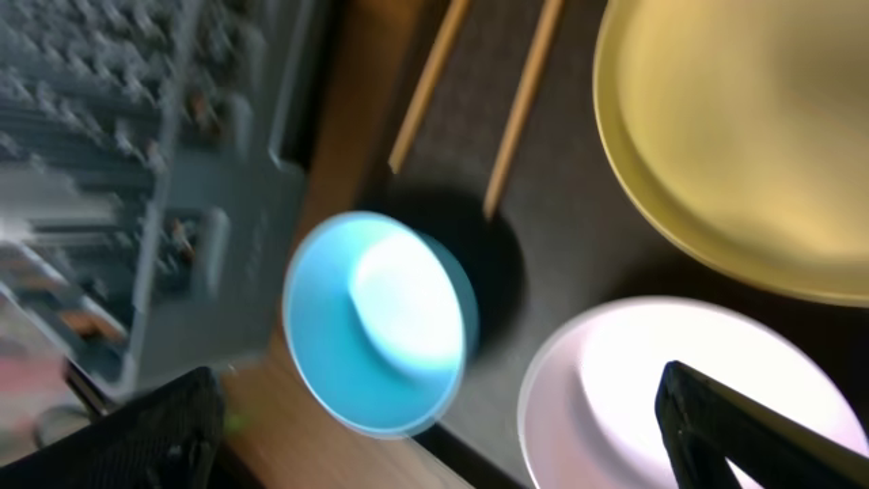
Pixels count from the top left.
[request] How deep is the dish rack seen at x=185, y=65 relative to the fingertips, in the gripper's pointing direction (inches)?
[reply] 6.6 in in the pointing direction.
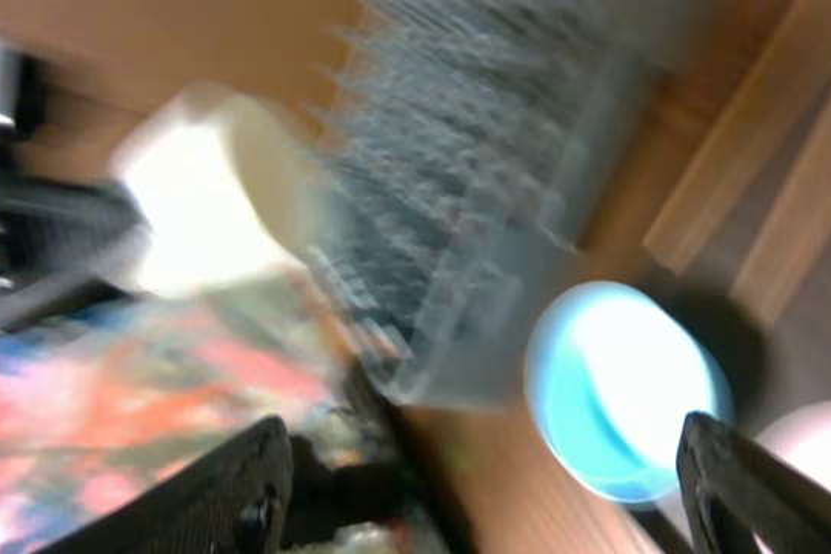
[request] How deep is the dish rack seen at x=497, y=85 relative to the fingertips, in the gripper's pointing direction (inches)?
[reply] 17.2 in in the pointing direction.
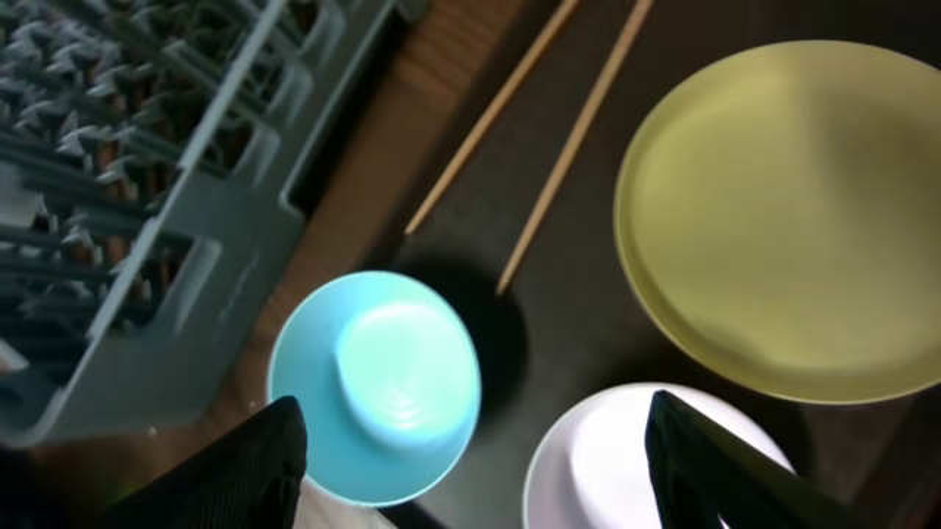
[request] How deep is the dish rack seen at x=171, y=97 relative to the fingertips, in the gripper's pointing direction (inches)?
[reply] 11.5 in in the pointing direction.
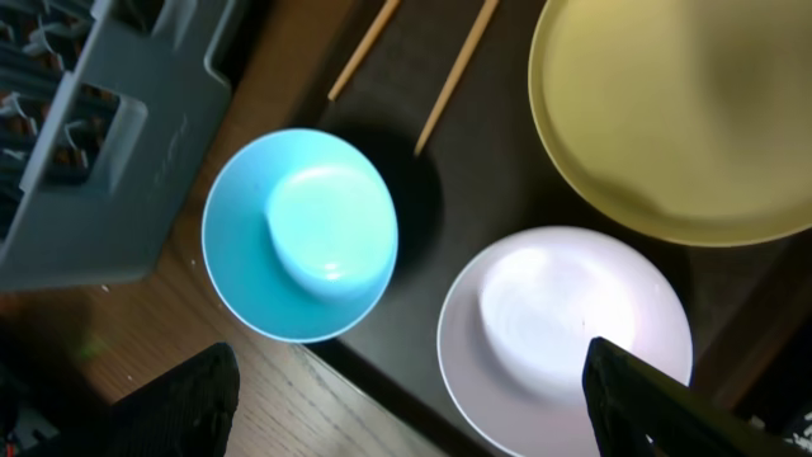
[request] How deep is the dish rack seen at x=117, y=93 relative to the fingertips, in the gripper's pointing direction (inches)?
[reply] 6.2 in in the pointing direction.
